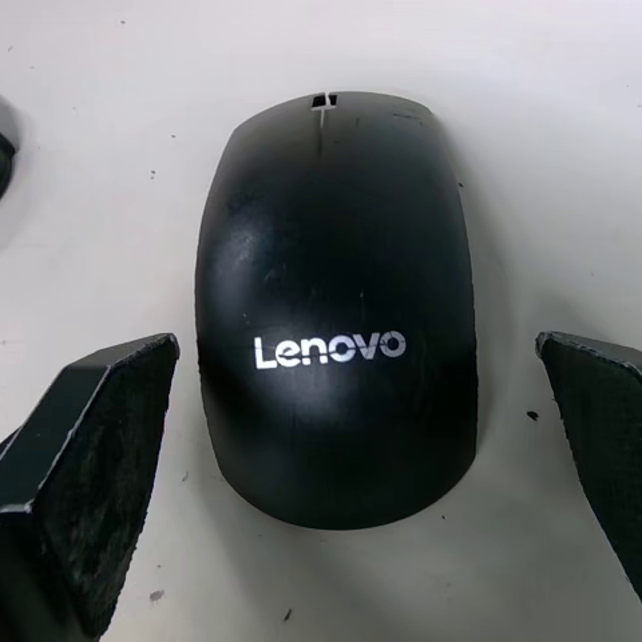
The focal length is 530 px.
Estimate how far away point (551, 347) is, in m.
0.094
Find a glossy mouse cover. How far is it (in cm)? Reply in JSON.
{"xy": [336, 293], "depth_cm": 9.1}
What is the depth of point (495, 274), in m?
0.115
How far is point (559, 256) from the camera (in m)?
0.115
